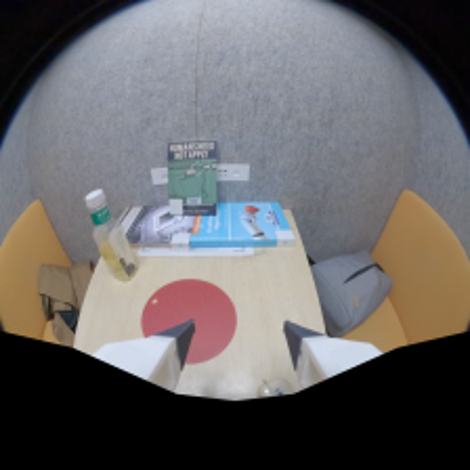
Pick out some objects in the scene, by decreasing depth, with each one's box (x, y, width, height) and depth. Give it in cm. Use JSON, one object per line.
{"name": "white wall socket", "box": [151, 164, 99, 21], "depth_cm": 50.7}
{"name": "blue book", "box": [189, 201, 107, 47], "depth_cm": 48.7}
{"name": "gray bag", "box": [313, 252, 79, 86], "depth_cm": 48.7}
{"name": "gray book", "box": [118, 206, 77, 42], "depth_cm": 47.9}
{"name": "green book", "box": [168, 141, 50, 75], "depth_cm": 46.2}
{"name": "red round mat", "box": [141, 279, 96, 84], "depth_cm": 30.6}
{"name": "clear plastic bottle", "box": [84, 189, 52, 92], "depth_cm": 28.9}

